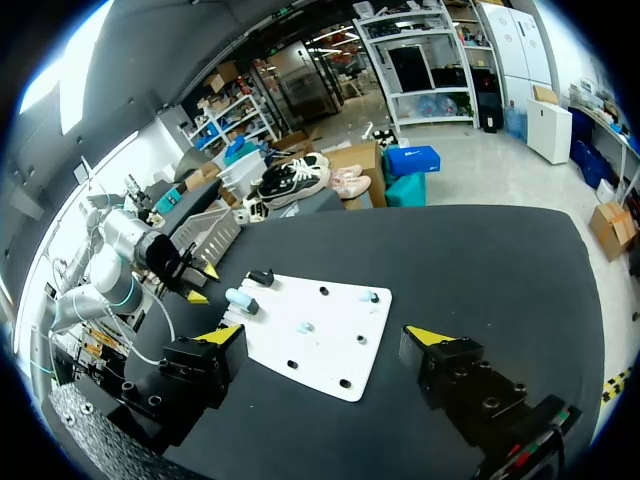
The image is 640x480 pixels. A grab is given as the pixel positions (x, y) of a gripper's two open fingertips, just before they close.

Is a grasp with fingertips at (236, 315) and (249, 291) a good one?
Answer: Yes

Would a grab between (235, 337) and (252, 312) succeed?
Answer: No

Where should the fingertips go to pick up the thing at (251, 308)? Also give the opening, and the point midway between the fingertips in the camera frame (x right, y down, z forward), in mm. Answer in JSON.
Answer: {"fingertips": [[240, 315], [252, 293]], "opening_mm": 46, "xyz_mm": [-138, 95, 349]}

